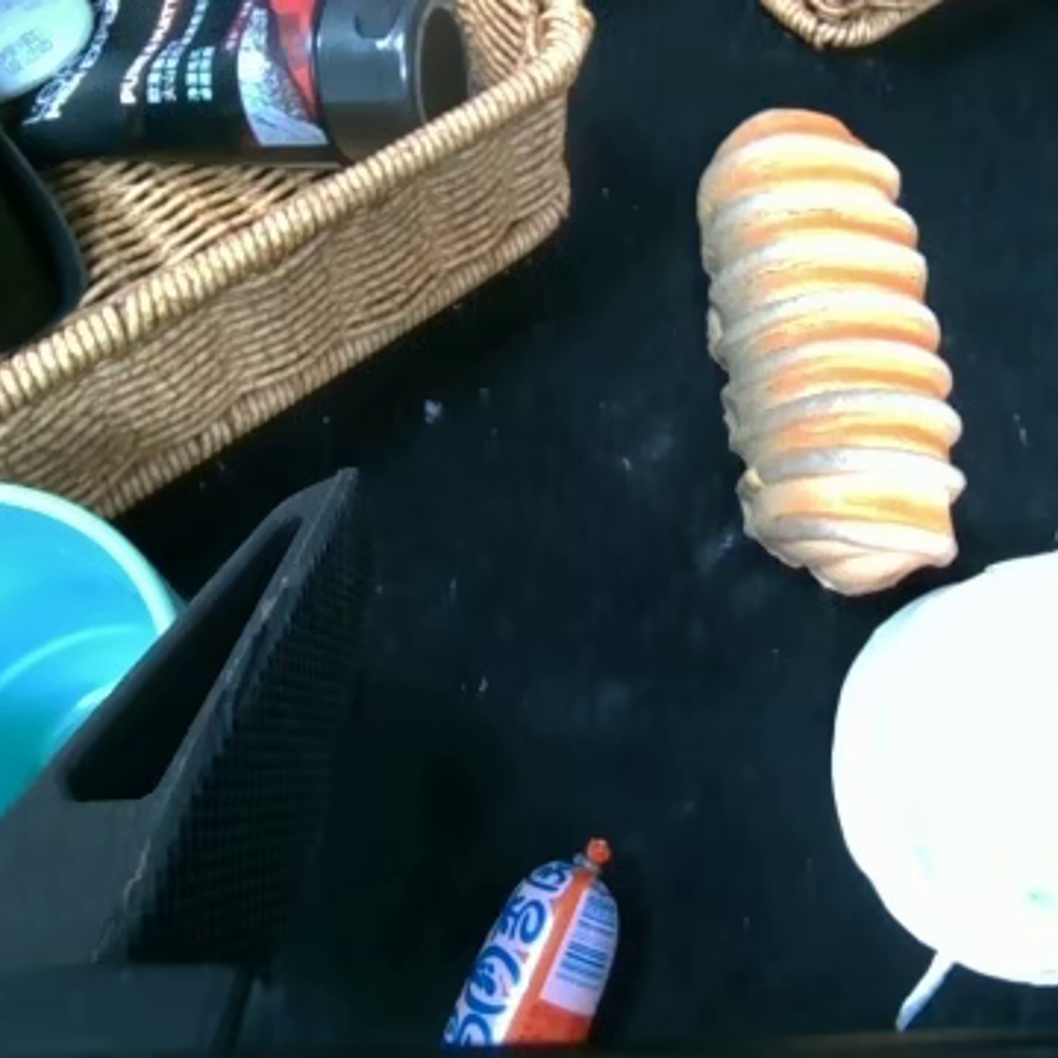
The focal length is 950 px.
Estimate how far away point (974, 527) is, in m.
0.274
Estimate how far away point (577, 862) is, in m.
0.218
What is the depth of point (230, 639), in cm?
9.0
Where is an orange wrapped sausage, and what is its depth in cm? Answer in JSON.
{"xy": [539, 956], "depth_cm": 19.9}
